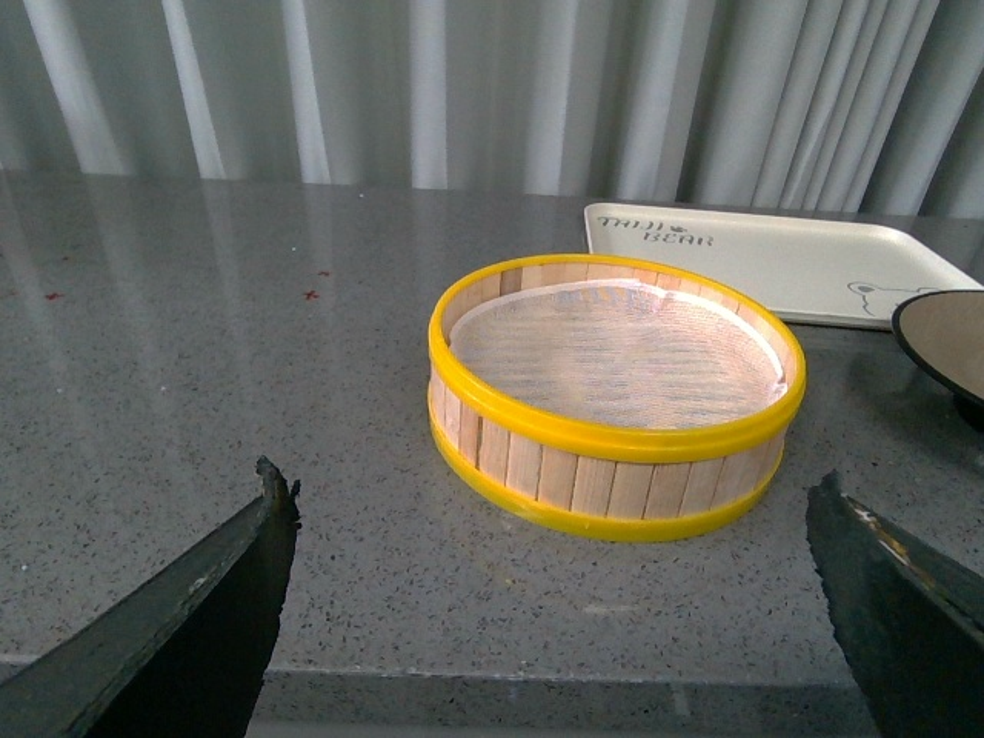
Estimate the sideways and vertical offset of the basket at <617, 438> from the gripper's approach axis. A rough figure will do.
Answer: 5 centimetres to the right, 9 centimetres down
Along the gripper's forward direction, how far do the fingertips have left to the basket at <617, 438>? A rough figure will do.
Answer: 15 centimetres
